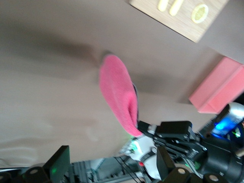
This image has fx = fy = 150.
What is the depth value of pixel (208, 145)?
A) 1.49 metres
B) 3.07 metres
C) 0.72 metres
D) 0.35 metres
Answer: D
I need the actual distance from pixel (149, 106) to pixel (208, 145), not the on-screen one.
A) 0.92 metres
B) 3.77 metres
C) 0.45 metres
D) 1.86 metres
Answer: C
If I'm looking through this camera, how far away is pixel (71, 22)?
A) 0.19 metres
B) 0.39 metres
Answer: B
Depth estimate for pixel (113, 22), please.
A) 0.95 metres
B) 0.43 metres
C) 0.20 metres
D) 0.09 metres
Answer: B
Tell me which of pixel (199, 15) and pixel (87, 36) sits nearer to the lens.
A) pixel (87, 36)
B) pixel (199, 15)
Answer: A
